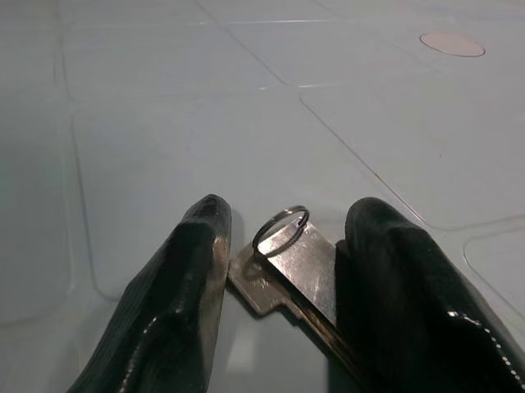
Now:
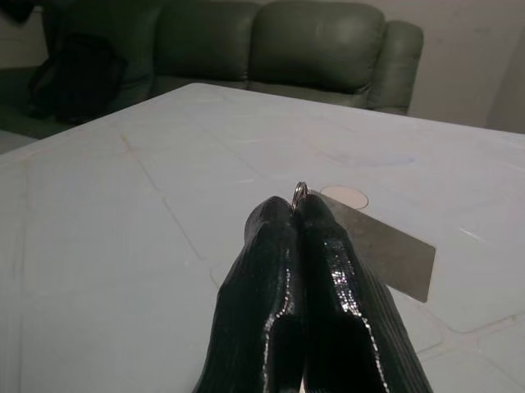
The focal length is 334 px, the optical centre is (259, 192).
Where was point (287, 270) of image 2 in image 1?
on the gripper
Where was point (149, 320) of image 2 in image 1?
[229, 146]
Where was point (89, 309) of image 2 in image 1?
[148, 129]
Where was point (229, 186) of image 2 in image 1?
[302, 26]
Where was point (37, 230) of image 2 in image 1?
[71, 50]
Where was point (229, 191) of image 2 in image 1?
[303, 31]
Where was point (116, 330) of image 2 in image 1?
[187, 152]
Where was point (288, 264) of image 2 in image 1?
on the gripper
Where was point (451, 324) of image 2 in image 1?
out of view
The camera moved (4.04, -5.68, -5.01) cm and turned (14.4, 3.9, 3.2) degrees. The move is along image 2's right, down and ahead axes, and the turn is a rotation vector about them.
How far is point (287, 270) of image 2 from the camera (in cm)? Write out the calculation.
In image 1: it moves with the camera, so can't triangulate
Depth ≈ 6.3 cm
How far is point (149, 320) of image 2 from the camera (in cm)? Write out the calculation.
In image 1: (229, 146)
Lens distortion: small
With the camera's turn undone = (229, 146) rotated by (-14.4, -3.9, -3.2) degrees = (206, 233)
Shift in y = 233 - 320 = -87 px
Pixels from centre = 233 - 192 = 41 px
Depth = (focal length * move down - pixels from centre * move ahead) / shift = (334 * (-5.68) - 41 * (-5.01)) / (-87) = (-1897.12 - (-205.41)) / (-87) = -1691.71 / (-87) = 19.4 cm
